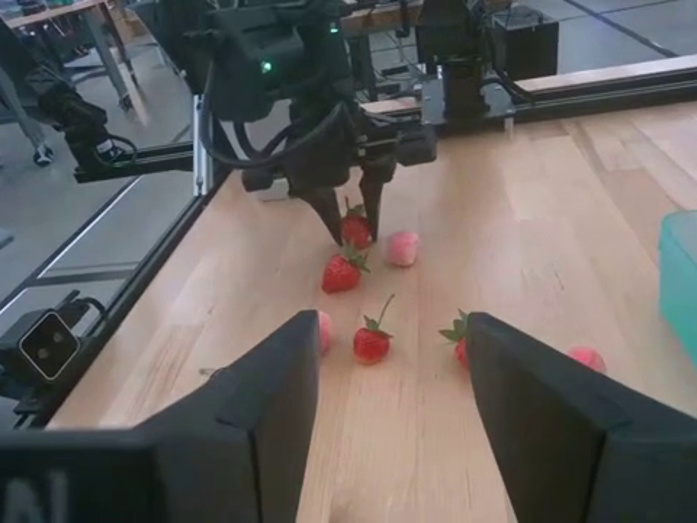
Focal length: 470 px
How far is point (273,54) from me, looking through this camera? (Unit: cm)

I'd say 35 cm.

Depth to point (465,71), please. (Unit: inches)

Close to 24 in.

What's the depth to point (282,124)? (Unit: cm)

About 40 cm from the camera.

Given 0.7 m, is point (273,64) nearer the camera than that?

yep

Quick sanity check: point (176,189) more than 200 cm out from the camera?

yep

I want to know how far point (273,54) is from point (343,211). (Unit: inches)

roughly 9 in

